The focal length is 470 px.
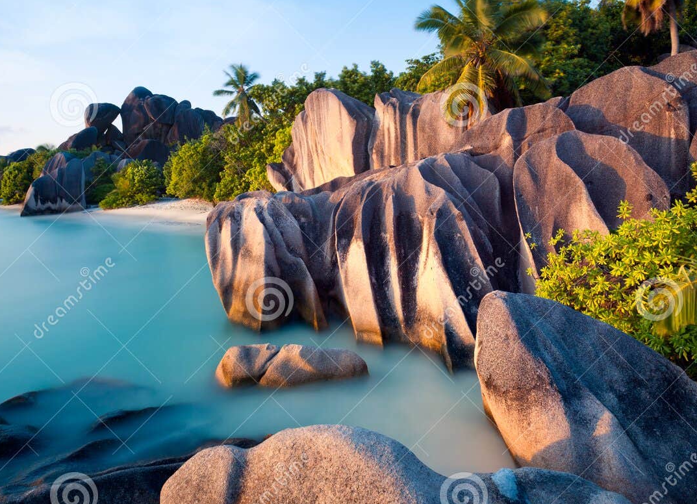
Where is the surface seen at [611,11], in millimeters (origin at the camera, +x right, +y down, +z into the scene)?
(11187, -10244, 18642)

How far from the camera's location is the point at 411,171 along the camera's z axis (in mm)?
7923

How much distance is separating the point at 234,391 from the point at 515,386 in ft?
13.4

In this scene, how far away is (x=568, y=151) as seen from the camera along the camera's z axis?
280 inches

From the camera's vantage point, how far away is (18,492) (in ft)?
14.6

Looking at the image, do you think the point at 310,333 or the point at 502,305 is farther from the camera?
the point at 310,333

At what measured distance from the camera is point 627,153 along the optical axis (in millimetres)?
6643

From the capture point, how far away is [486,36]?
13367 millimetres

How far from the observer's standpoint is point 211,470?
3.25 metres

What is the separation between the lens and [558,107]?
8.16 metres

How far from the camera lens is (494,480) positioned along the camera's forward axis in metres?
3.17

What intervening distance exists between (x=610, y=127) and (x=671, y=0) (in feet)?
37.6

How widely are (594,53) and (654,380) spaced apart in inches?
681

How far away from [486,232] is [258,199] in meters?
4.77

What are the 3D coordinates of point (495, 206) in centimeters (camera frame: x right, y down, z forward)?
(244, -77, 758)

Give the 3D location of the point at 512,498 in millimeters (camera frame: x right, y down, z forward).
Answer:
(1061, 1568, 3084)

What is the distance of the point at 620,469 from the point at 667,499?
1.35 ft

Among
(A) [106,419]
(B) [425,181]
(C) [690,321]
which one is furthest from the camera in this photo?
(B) [425,181]

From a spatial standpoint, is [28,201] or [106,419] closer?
[106,419]

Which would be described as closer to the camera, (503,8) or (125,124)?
(503,8)

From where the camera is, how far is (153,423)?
20.9 feet

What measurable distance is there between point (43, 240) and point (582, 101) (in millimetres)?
22489

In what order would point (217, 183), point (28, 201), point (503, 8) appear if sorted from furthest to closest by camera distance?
point (28, 201) → point (217, 183) → point (503, 8)
